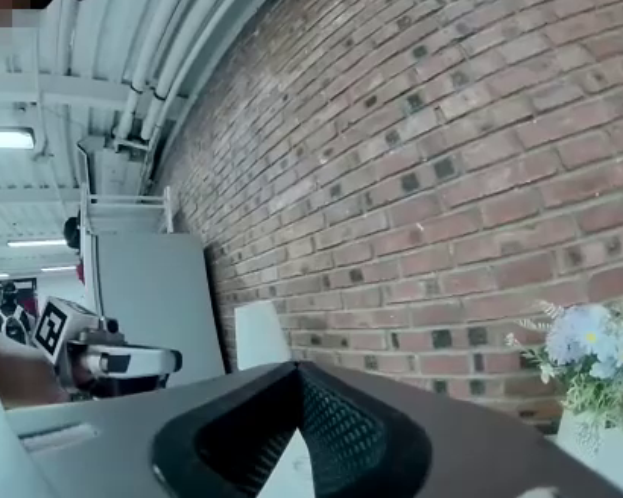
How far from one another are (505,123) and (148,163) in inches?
94.60

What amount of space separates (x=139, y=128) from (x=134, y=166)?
39.3cm

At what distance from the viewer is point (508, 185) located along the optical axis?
1.149 ft

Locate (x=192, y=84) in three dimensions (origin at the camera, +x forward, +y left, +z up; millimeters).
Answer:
(1426, 904, 1270)

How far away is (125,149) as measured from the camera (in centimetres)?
158.5

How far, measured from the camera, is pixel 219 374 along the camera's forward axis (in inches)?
38.99

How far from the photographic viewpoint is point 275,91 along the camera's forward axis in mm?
767

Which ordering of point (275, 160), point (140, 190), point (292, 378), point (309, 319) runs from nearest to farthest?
point (292, 378), point (309, 319), point (275, 160), point (140, 190)

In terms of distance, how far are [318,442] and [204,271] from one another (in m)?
1.126

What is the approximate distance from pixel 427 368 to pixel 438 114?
1.865 ft

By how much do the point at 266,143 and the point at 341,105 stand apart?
0.336m

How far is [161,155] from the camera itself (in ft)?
6.414

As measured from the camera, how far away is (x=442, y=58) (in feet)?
1.289

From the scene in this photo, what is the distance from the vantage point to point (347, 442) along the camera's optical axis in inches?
2.48

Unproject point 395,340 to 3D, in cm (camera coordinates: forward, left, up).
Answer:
(52.1, -20.6, -22.3)

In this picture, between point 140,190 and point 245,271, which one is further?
point 140,190

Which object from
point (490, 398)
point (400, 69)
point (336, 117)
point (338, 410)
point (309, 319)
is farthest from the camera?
point (309, 319)

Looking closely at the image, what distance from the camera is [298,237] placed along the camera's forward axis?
0.724 meters

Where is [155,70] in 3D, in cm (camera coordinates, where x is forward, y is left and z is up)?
(112.1, 102.0, 119.2)

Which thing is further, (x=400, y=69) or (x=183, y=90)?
(x=183, y=90)

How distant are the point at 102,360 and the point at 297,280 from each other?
59.8 cm

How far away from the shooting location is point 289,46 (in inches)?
27.87

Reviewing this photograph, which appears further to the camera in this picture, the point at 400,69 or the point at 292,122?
the point at 292,122
